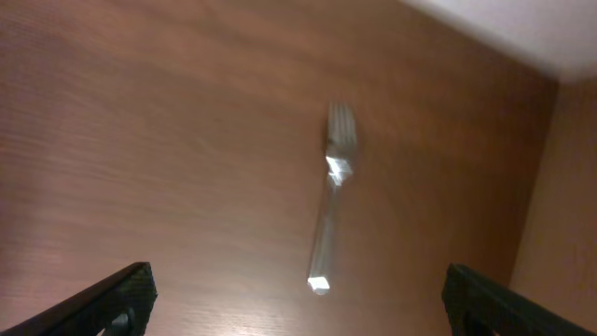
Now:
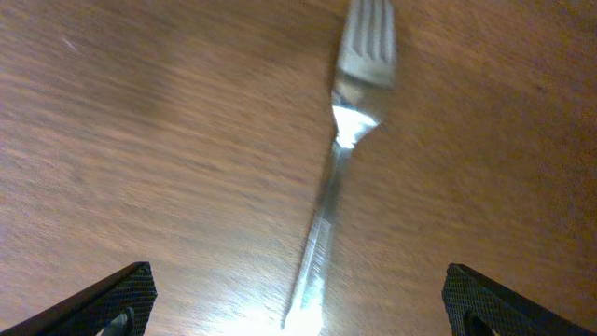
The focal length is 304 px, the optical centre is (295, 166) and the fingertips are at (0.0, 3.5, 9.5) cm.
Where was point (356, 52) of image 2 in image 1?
[337, 131]
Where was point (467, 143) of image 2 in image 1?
[399, 176]
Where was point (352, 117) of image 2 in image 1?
[336, 161]
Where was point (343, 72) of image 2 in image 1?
[332, 140]
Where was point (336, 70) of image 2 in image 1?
[328, 139]
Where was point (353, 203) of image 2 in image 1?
[344, 216]
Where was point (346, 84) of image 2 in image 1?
[333, 145]
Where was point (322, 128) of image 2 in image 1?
[321, 169]
